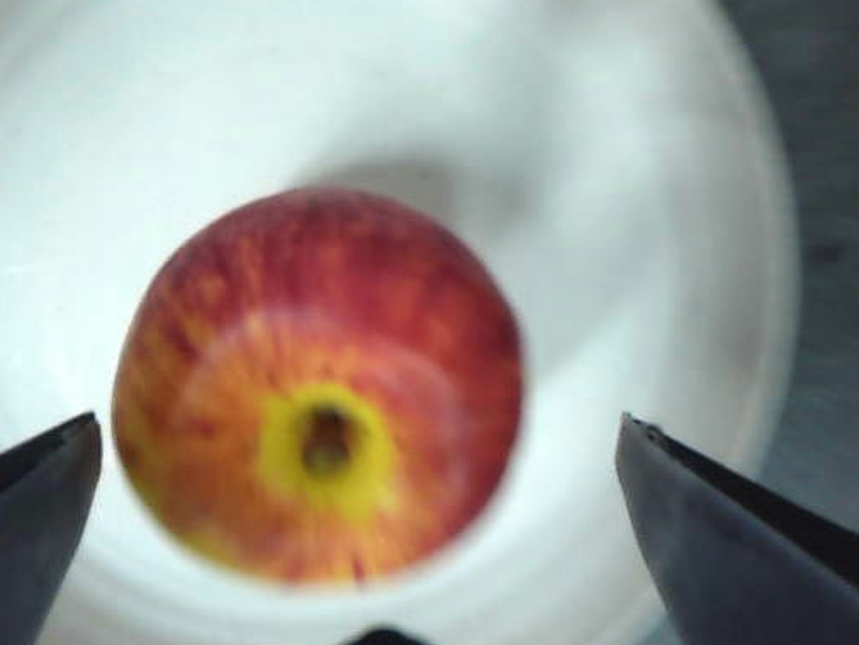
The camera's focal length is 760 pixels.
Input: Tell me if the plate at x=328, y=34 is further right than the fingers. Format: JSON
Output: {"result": false}
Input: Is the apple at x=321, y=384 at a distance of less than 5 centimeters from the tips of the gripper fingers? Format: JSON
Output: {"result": true}
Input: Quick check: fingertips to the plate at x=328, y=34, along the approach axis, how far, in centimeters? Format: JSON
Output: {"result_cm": 6.3}
